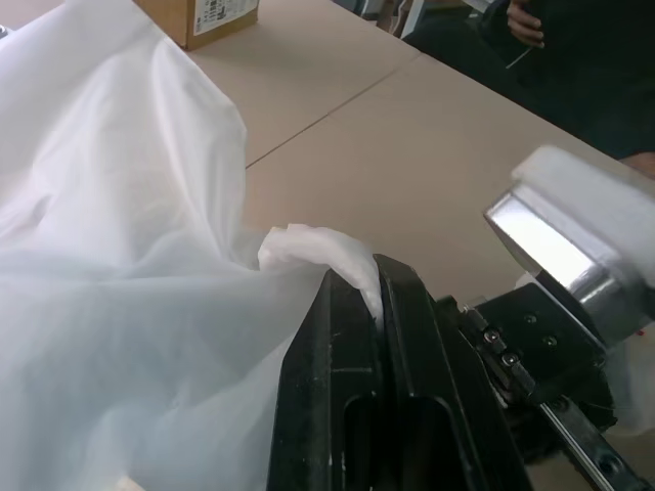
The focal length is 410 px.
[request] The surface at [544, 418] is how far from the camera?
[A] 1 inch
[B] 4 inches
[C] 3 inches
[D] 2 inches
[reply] B
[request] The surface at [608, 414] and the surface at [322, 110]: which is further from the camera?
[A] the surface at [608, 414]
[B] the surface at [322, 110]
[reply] B
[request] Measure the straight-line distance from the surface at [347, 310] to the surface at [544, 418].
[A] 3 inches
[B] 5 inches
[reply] A
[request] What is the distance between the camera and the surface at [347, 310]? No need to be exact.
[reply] 3 inches
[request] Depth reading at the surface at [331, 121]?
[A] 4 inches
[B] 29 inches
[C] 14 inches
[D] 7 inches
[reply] C
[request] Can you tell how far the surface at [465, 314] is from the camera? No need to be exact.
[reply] 5 inches
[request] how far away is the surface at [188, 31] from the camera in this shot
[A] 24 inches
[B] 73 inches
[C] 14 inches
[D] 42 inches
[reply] C
